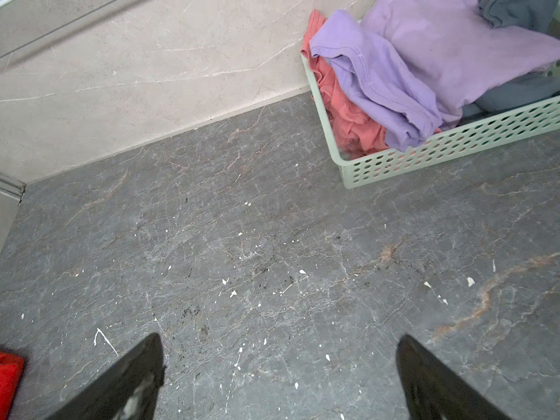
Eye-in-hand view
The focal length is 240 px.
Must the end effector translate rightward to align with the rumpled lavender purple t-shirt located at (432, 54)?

yep

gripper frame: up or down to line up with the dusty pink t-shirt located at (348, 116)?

up

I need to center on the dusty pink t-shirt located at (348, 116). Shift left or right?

right

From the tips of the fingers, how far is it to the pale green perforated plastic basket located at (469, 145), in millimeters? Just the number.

366

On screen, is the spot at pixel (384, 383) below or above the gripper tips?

below

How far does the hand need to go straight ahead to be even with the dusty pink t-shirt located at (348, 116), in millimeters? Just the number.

288

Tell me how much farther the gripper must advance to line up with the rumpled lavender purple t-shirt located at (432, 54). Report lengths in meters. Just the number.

0.313

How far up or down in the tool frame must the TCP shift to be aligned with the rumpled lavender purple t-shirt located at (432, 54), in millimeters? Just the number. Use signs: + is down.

-121

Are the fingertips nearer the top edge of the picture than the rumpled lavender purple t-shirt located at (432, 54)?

nope

